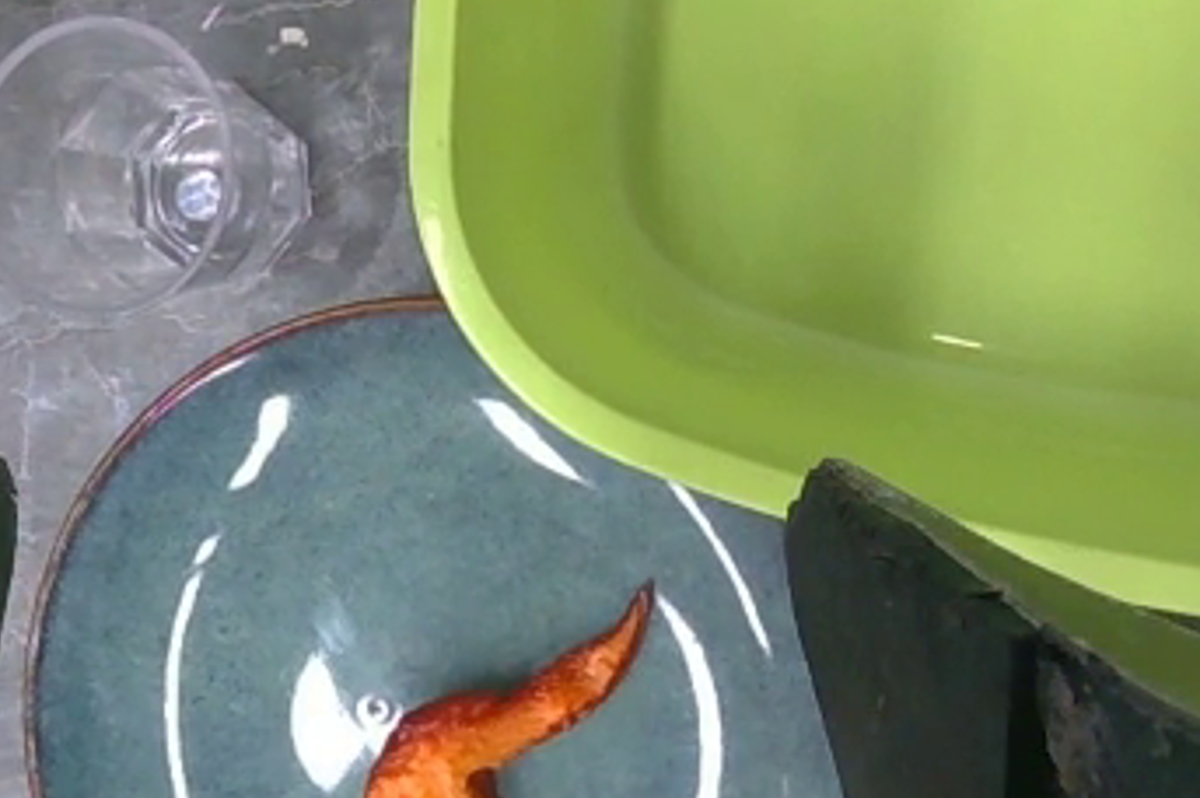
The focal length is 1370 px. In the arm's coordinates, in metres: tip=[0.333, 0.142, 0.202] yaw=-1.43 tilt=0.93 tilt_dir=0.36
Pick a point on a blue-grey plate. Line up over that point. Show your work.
Blue-grey plate: at (337, 533)
Spot straight below the gripper: (561, 432)
Offset right in the picture: about -0.069 m
Offset up in the picture: about -0.031 m
Picture right, in the arm's axes = (cos(yaw), sin(yaw)) = (cos(-1.43), sin(-1.43)) = (0.140, -0.990)
Picture up, in the arm's axes = (-sin(yaw), cos(yaw)) = (0.990, 0.140)
Move = offset right * picture right + offset up * picture up = -0.069 * (0.140, -0.990) + (-0.031) * (0.990, 0.140) = (-0.040, 0.064) m
New position = tip + move = (0.333, 0.142) + (-0.040, 0.064) = (0.293, 0.206) m
Length of the move = sqrt((-0.040)^2 + 0.064^2) = 0.075 m
Lined up already (within 0.02 m)? 0.075 >= 0.02, so no
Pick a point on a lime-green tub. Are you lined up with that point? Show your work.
Lime-green tub: at (974, 71)
Spot straight below the gripper: (561, 432)
Offset right in the picture: about 0.080 m
Offset up in the picture: about 0.075 m
Picture right, in the arm's axes = (cos(yaw), sin(yaw)) = (cos(-1.43), sin(-1.43)) = (0.140, -0.990)
Picture up, in the arm's axes = (-sin(yaw), cos(yaw)) = (0.990, 0.140)
Move = offset right * picture right + offset up * picture up = 0.080 * (0.140, -0.990) + 0.075 * (0.990, 0.140) = (0.085, -0.069) m
New position = tip + move = (0.333, 0.142) + (0.085, -0.069) = (0.418, 0.073) m
Length of the move = sqrt(0.085^2 + (-0.069)^2) = 0.109 m
Lined up (within 0.02 m)? 0.109 >= 0.02, so no
